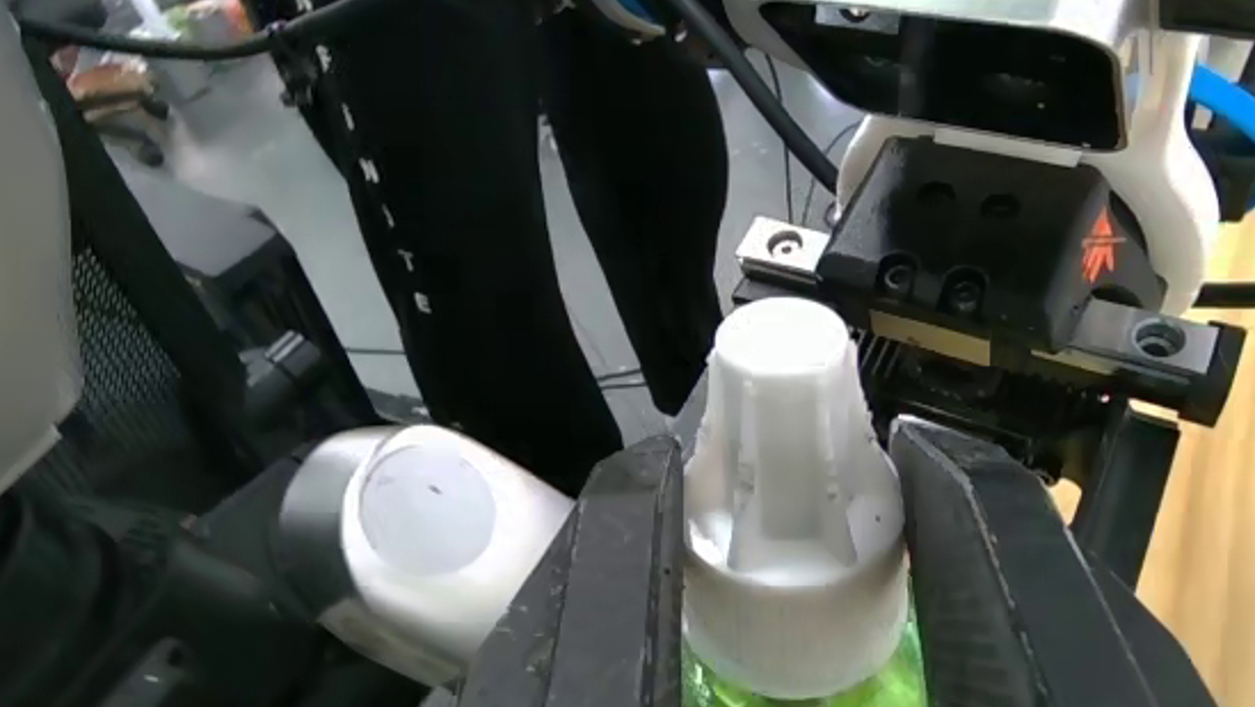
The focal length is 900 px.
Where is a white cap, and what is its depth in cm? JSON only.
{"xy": [794, 504], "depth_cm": 8.9}
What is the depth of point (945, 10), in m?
0.093
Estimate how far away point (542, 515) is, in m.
0.317
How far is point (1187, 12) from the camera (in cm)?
10.1
